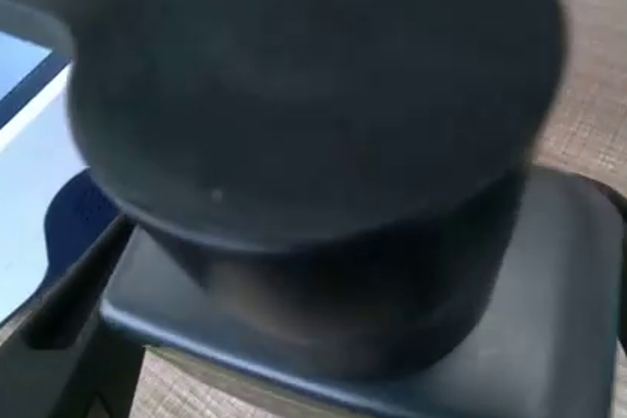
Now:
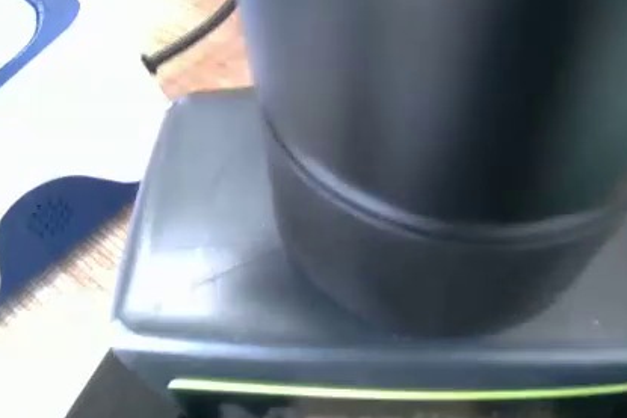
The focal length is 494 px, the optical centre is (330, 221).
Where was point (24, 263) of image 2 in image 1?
[69, 246]
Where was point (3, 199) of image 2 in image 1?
[52, 184]
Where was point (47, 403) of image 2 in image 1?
hidden
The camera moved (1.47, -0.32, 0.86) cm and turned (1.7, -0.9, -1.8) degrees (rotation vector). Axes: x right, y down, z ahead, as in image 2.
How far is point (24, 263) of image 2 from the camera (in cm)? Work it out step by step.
In image 1: (69, 246)
Lens distortion: small
Without the rotation = (69, 246) rotated by (-1.7, 0.9, 1.8) degrees = (78, 252)
Parallax in x = 78 - 24 = 54 px
Pixels from centre = 78 - 330 = -252 px
Depth = (focal length * move right - pixels from centre * move ahead) / parallax = (494 * 1.47 - (-252) * 0.86) / 54 = (726.18 - (-216.72)) / 54 = 942.9 / 54 = 17.5 cm
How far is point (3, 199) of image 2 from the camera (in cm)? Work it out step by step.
In image 1: (52, 184)
Lens distortion: small
Without the rotation = (52, 184) rotated by (-1.7, 0.9, 1.8) degrees = (64, 190)
Parallax in x = 64 - 3 = 61 px
Pixels from centre = 64 - 330 = -266 px
Depth = (focal length * move right - pixels from centre * move ahead) / parallax = (494 * 1.47 - (-266) * 0.86) / 61 = (726.18 - (-228.76)) / 61 = 954.94 / 61 = 15.7 cm
